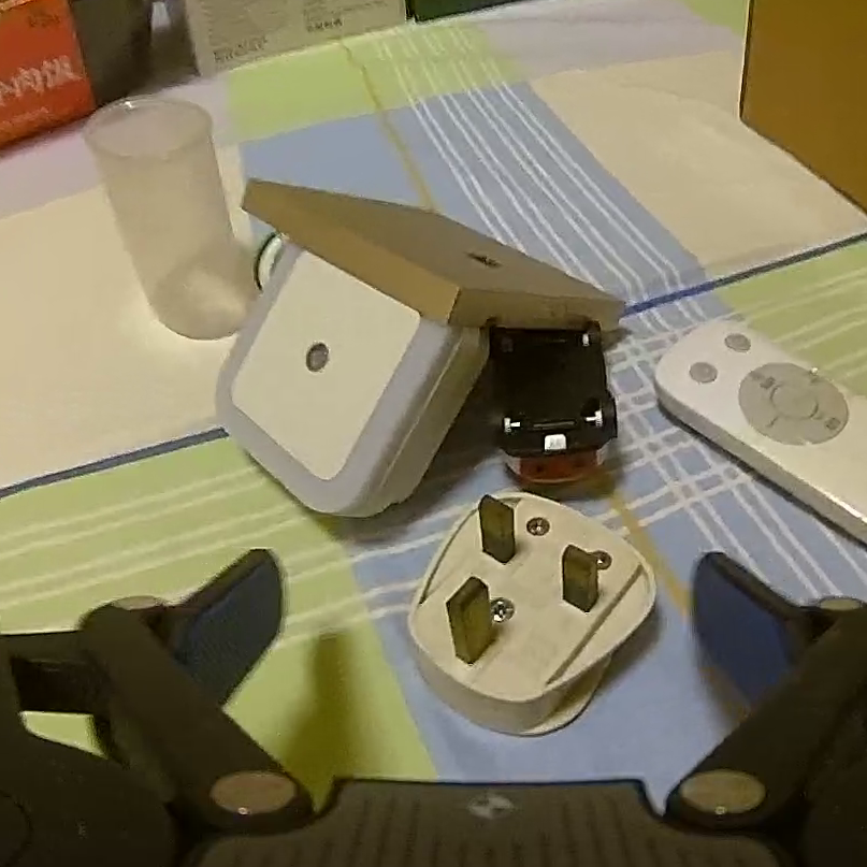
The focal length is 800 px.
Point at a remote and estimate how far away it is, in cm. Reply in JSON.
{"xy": [819, 450], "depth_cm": 20.0}
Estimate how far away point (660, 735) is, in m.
0.16
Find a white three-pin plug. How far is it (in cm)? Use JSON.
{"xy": [531, 625], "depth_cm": 16.2}
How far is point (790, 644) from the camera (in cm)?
10.3
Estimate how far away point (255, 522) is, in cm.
20.6
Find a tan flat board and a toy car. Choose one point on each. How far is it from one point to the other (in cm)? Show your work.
Tan flat board: pixel (423, 261), depth ≈ 20.0 cm
Toy car: pixel (551, 407), depth ≈ 20.6 cm
Difference across the image ≈ 4.9 cm
Depth difference = 20.6 - 20.0 = 0.6 cm
Total distance = √(difference across the image² + depth difference²) = √(4.9² + 0.6²) = 4.9 cm
